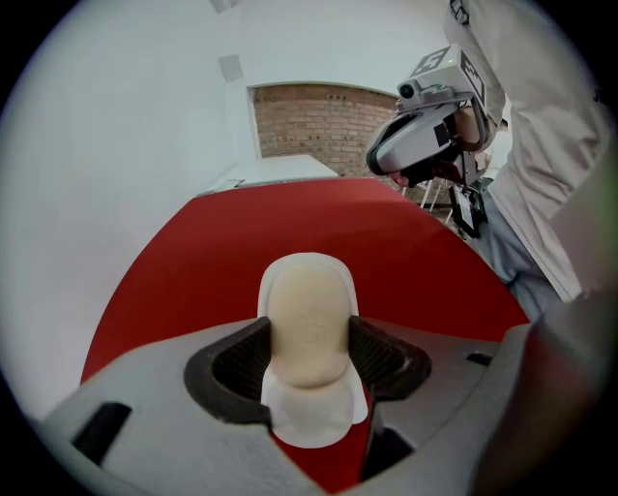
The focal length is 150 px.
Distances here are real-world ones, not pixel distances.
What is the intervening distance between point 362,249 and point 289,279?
0.192 metres

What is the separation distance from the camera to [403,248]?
24.9cm

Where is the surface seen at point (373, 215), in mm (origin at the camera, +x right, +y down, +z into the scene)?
(161, -81, 341)

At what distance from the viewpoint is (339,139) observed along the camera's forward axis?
4.458 feet

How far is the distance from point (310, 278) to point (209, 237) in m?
0.300

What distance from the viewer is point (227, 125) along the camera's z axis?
34.15 inches

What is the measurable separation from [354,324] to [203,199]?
0.647 meters

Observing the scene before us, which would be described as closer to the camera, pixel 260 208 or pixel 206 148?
pixel 260 208

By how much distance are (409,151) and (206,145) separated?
0.946 meters

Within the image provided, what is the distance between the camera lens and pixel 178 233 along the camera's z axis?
30.5 cm

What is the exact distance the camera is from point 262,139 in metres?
1.251

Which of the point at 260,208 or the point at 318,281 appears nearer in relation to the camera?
the point at 318,281

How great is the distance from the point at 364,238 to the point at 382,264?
0.230 ft

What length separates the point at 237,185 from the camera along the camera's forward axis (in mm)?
574

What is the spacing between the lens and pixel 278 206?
0.387 m

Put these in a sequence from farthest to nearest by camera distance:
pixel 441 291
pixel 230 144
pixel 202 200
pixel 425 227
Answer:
pixel 230 144 > pixel 202 200 > pixel 425 227 > pixel 441 291

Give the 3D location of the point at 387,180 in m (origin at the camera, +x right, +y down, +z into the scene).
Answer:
(1.008, -0.868, 1.654)

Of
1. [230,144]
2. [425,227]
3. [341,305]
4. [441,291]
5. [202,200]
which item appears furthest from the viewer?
[230,144]

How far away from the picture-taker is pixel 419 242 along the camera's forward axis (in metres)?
0.260

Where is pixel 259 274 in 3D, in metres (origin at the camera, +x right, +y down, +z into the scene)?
(-0.075, 0.041, 0.214)

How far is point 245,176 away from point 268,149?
36.64 inches

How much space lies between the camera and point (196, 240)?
0.281 m
